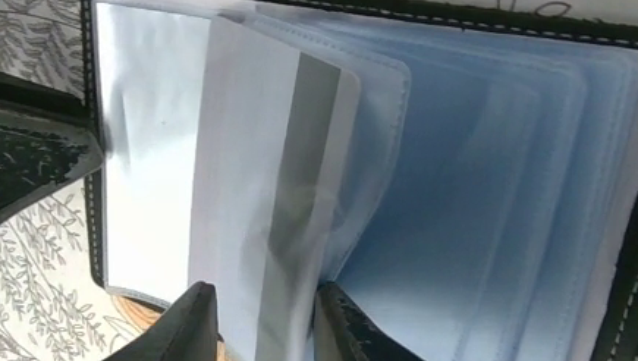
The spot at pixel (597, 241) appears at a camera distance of 12 centimetres.
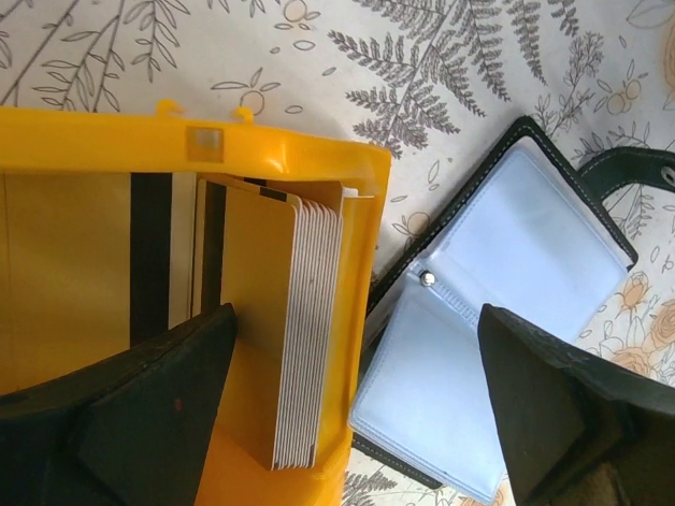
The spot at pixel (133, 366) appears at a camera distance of 9 centimetres.
